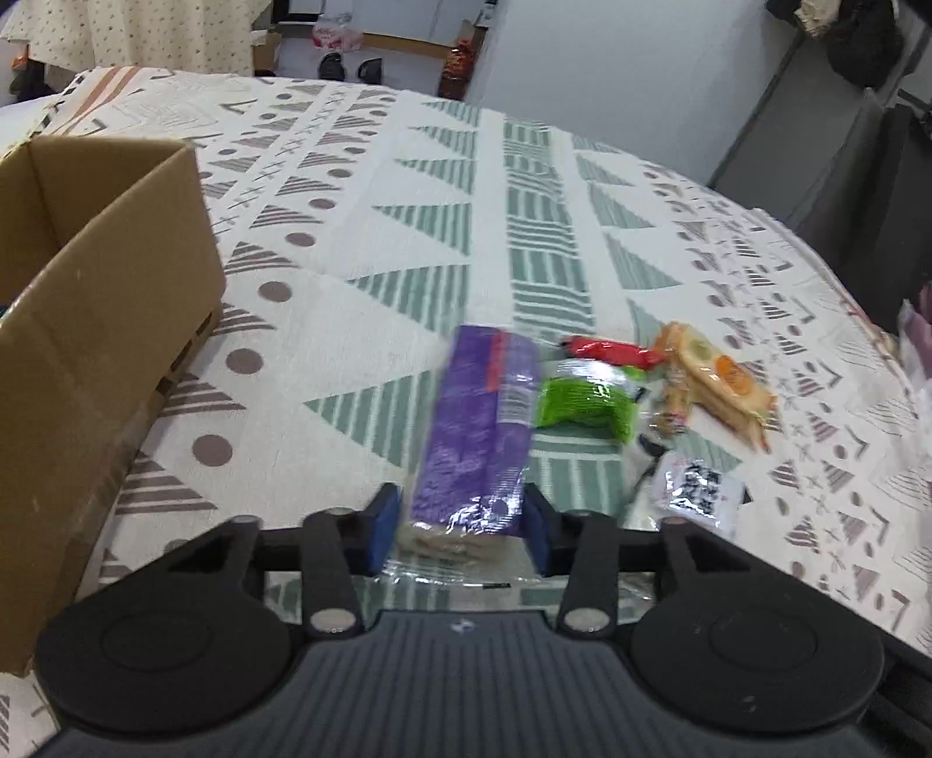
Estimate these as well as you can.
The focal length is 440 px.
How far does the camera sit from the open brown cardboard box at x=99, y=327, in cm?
10.3 centimeters.
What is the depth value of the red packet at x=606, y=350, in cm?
22.4 centimeters.
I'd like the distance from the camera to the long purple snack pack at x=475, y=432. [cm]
15.1 centimeters.
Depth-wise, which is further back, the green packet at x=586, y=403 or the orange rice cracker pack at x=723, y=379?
The orange rice cracker pack.
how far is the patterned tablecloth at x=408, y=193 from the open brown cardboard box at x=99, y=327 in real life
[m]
0.249 meters.
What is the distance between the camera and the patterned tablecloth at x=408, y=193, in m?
0.303 meters.
